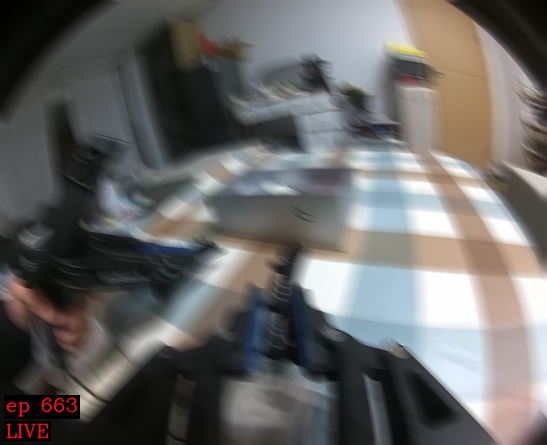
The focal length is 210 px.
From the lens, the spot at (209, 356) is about 63 mm away.
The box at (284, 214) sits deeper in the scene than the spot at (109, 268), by 125 mm.
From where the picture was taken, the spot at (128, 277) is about 117 mm away.
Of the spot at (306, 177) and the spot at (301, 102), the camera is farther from the spot at (301, 102).
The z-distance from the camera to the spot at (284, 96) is 1552 mm.
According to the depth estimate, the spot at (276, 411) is 99 mm from the camera.
